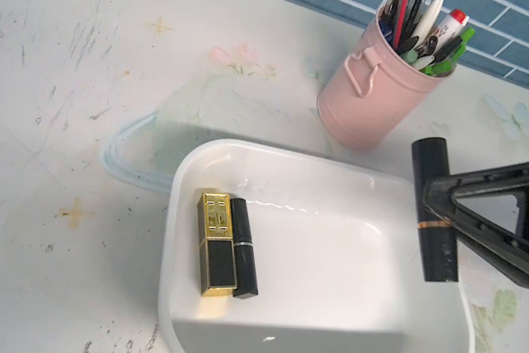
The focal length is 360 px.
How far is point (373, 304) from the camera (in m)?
0.34
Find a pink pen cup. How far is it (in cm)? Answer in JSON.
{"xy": [373, 92], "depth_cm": 35.9}
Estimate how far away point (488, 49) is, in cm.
62.6
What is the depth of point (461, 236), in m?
0.20
